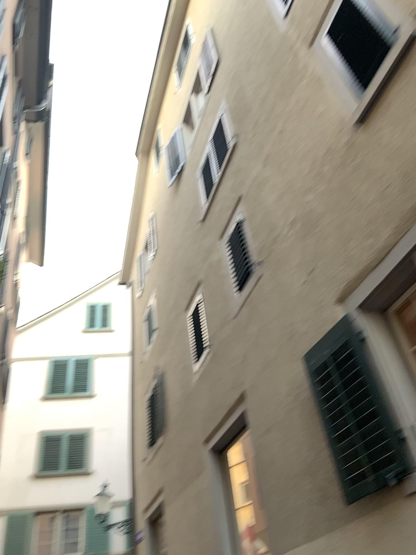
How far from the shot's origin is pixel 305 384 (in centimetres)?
471

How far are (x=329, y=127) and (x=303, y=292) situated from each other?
1.74m

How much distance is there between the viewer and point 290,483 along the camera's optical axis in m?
4.83

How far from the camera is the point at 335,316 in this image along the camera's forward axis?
4.38 m

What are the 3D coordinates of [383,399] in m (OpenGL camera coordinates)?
(1.37, -0.96, -3.65)

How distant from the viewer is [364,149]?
425cm

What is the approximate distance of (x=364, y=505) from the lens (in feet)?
12.3

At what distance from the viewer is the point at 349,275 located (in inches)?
168

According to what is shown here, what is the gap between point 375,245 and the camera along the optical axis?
3.99 meters

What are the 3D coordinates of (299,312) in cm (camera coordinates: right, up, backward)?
(96, -38, -495)

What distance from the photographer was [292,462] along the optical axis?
4809mm

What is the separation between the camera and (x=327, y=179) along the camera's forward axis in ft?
15.6

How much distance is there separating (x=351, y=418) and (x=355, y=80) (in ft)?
10.4

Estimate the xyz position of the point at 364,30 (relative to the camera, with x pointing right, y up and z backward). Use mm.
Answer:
(1469, 2325, -4406)
